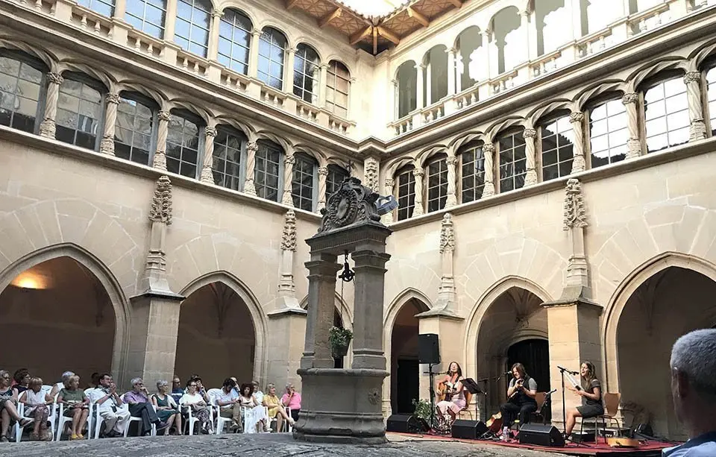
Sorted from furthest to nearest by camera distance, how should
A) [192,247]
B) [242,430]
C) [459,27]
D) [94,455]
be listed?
[459,27]
[192,247]
[242,430]
[94,455]

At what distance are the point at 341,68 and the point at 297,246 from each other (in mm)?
5517

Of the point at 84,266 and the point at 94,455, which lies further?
the point at 84,266

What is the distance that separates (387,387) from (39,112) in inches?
387

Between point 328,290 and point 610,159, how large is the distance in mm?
7102

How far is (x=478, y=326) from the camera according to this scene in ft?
47.1

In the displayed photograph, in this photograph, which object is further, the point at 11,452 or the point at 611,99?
the point at 611,99

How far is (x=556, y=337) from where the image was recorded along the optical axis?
11859 mm

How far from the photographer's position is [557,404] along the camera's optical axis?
38.2 feet

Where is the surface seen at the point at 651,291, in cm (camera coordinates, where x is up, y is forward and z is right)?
(-135, 1397, 632)

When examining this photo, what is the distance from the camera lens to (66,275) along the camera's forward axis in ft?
50.8

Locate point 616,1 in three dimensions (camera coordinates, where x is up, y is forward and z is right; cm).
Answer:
(470, 1339, 534)

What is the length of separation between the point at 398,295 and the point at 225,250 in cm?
442

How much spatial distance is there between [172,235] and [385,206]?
6.56m

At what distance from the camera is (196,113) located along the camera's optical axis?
1469 centimetres

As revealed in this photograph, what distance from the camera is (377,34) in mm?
17703

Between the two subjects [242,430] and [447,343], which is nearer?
[242,430]

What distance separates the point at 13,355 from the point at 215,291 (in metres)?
5.07

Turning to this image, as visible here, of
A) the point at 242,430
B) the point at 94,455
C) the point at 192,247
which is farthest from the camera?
the point at 192,247

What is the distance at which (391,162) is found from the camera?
1730cm

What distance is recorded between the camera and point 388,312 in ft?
53.0

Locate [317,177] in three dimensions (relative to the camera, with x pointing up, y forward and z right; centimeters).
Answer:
(131, 1672, -105)

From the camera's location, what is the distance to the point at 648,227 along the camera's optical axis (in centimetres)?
1190
